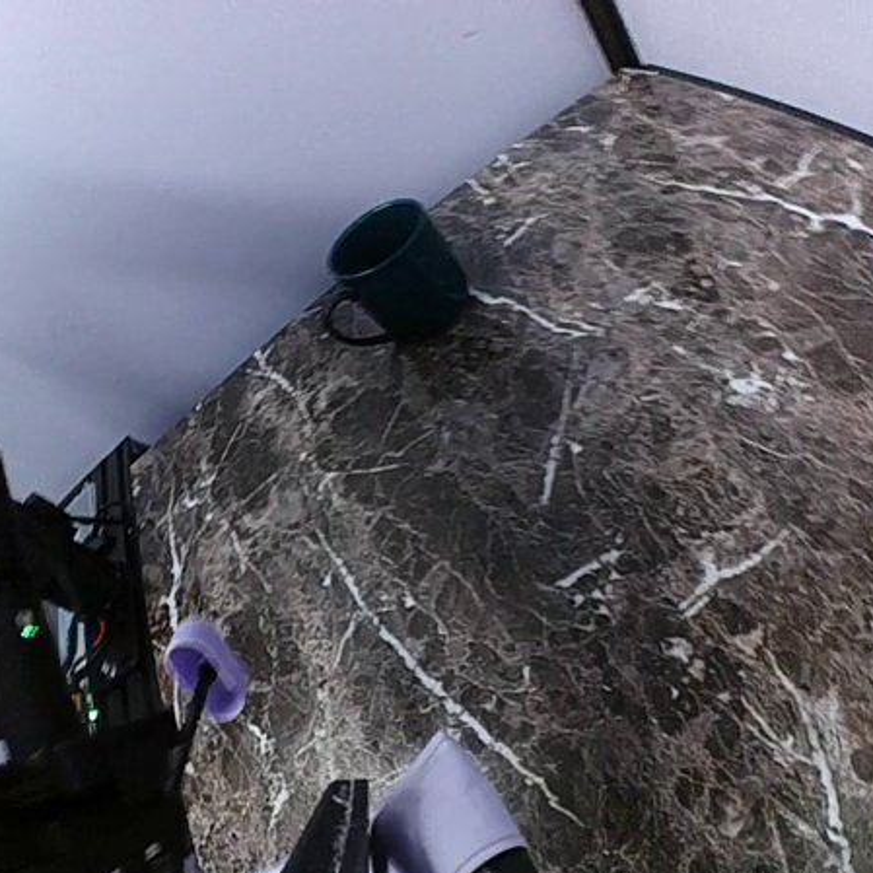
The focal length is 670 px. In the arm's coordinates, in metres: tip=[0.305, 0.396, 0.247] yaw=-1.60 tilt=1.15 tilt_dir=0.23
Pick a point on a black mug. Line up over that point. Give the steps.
Black mug: pixel (395, 267)
Going straight down, the gripper lands at: (661, 847)
Gap right in the picture ≈ -0.098 m
Gap up in the picture ≈ 0.384 m
Picture right, in the arm's axes = (cos(yaw), sin(yaw)) = (cos(-1.60), sin(-1.60)) = (-0.029, -1.000)
Picture up, in the arm's axes = (-sin(yaw), cos(yaw)) = (1.000, -0.029)
Move = gap right * picture right + gap up * picture up = -0.098 * (-0.029, -1.000) + 0.384 * (1.000, -0.029) = (0.387, 0.087) m
New position = tip + move = (0.305, 0.396) + (0.387, 0.087) = (0.692, 0.483) m
Length of the move = sqrt(0.387^2 + 0.087^2) = 0.397 m
Already lined up (within 0.02 m)? 0.397 >= 0.02, so no
